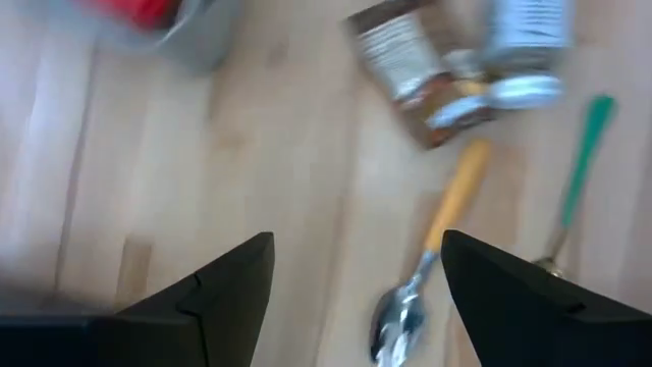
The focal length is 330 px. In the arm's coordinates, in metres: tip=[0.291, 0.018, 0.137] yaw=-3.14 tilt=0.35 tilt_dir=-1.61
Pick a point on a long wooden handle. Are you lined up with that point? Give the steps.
Long wooden handle: at (474, 159)
Spot straight below the gripper: (339, 210)
Error right in the image ~ 0.103 m
Error up in the image ~ 0.040 m
Image right, in the arm's axes = (cos(yaw), sin(yaw)) = (cos(-3.14), sin(-3.14)) = (-1.000, -0.002)
Image up, in the arm's axes = (-sin(yaw), cos(yaw)) = (0.002, -1.000)
Move = error right * image right + error up * image up = 0.103 * (-1.000, -0.002) + 0.040 * (0.002, -1.000) = (-0.103, -0.040) m
Target = tip + move = (0.291, 0.018) + (-0.103, -0.040) = (0.188, -0.022) m
Length of the move = sqrt((-0.103)**2 + (-0.040)**2) = 0.110 m
Lined up (within 0.02 m)? 0.110 >= 0.02, so no
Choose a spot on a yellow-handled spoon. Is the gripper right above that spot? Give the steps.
Yellow-handled spoon: at (399, 315)
Spot straight below the gripper: (339, 210)
Error right in the image ~ 0.043 m
Error up in the image ~ -0.076 m
Image right, in the arm's axes = (cos(yaw), sin(yaw)) = (cos(-3.14), sin(-3.14)) = (-1.000, -0.002)
Image up, in the arm's axes = (-sin(yaw), cos(yaw)) = (0.002, -1.000)
Move = error right * image right + error up * image up = 0.043 * (-1.000, -0.002) + (-0.076) * (0.002, -1.000) = (-0.043, 0.076) m
Target = tip + move = (0.291, 0.018) + (-0.043, 0.076) = (0.248, 0.094) m
Length of the move = sqrt((-0.043)**2 + 0.076**2) = 0.087 m
Lined up (within 0.02 m)? 0.087 >= 0.02, so no
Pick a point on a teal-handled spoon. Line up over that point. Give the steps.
Teal-handled spoon: at (601, 111)
Spot straight below the gripper: (339, 210)
Error right in the image ~ 0.209 m
Error up in the image ~ 0.079 m
Image right, in the arm's axes = (cos(yaw), sin(yaw)) = (cos(-3.14), sin(-3.14)) = (-1.000, -0.002)
Image up, in the arm's axes = (-sin(yaw), cos(yaw)) = (0.002, -1.000)
Move = error right * image right + error up * image up = 0.209 * (-1.000, -0.002) + 0.079 * (0.002, -1.000) = (-0.209, -0.079) m
Target = tip + move = (0.291, 0.018) + (-0.209, -0.079) = (0.082, -0.061) m
Length of the move = sqrt((-0.209)**2 + (-0.079)**2) = 0.223 m
Already lined up (within 0.02 m)? 0.223 >= 0.02, so no
